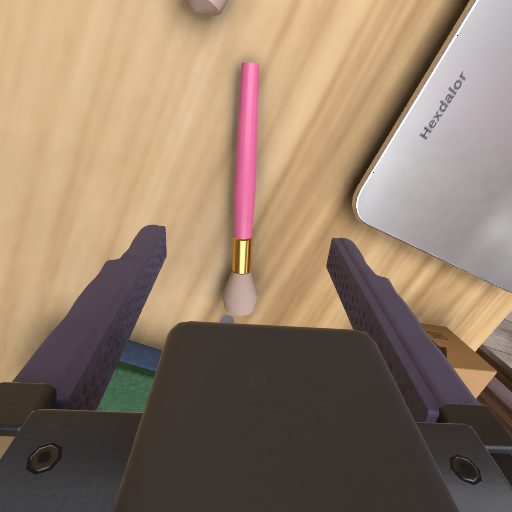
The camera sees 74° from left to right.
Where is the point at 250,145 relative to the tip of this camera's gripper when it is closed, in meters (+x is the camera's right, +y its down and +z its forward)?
(0.000, -0.059, 0.024)

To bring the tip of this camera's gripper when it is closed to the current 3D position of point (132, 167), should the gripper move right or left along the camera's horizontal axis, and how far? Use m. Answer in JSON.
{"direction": "left", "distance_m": 0.068}

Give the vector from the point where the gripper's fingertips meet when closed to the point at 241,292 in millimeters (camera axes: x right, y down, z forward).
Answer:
(-6, 29, 60)

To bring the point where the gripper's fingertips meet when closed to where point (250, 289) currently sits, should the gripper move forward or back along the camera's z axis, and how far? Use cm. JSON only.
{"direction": "forward", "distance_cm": 6.3}

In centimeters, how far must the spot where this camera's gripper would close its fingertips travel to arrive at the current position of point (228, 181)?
6.4

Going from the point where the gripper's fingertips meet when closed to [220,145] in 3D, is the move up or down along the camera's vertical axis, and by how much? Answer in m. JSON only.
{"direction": "up", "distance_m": 0.062}

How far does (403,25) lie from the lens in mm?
197

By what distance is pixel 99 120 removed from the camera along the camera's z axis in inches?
7.11

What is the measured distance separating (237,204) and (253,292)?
64 mm

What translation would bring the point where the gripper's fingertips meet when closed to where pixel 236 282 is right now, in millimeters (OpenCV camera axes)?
(-10, 23, 60)

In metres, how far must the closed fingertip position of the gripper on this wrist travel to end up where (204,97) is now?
0.090

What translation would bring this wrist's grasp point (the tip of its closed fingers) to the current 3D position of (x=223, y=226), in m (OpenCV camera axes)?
(-0.018, -0.015, 0.059)

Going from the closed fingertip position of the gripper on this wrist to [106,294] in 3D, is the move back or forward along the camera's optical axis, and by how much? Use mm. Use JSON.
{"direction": "back", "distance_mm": 62}

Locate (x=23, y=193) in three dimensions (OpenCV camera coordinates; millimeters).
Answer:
(-130, -35, 188)

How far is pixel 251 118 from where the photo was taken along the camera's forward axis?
7.34 inches

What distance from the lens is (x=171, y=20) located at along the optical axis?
16.8 centimetres

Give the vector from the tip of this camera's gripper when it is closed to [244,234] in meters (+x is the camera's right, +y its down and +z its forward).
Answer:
(-0.004, -0.009, 0.047)

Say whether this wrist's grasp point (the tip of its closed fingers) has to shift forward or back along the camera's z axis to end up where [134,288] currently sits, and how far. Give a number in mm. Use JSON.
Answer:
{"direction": "back", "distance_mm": 51}

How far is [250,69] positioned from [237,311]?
0.487 feet
